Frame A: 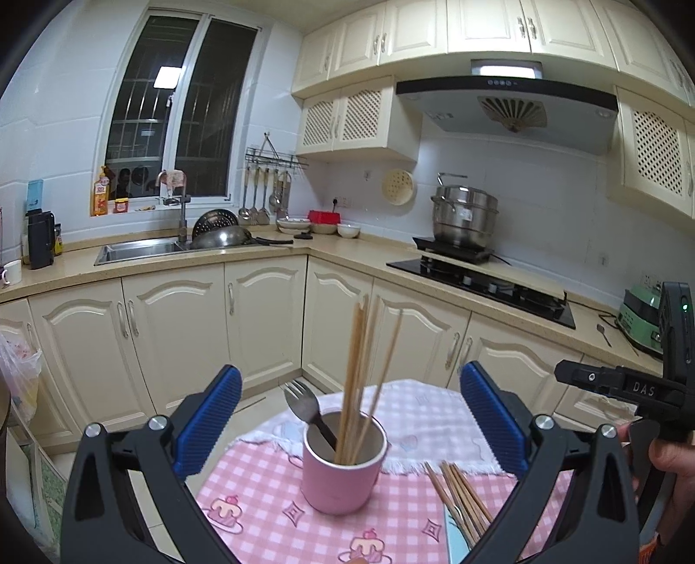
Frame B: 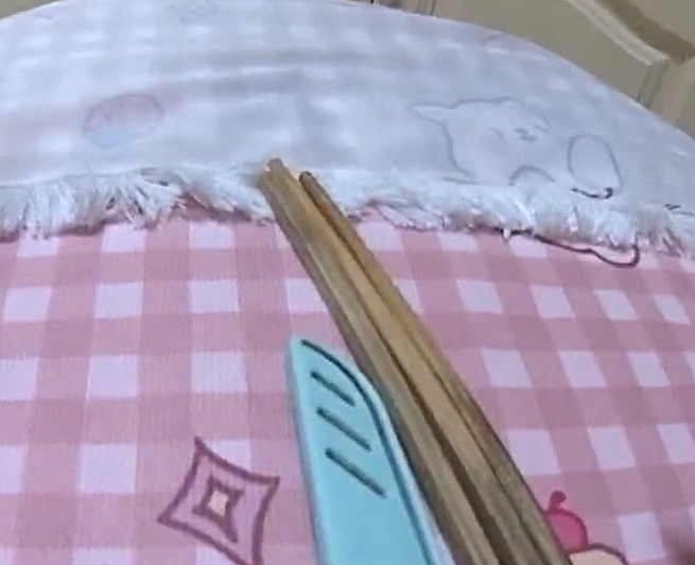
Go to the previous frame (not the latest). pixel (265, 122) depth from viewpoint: 141 cm
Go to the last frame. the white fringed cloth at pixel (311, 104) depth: 24 cm
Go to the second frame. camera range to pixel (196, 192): 19 cm
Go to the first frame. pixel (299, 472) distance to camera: 28 cm
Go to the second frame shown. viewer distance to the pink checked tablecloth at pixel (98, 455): 13 cm
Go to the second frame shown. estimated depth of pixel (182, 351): 15 cm
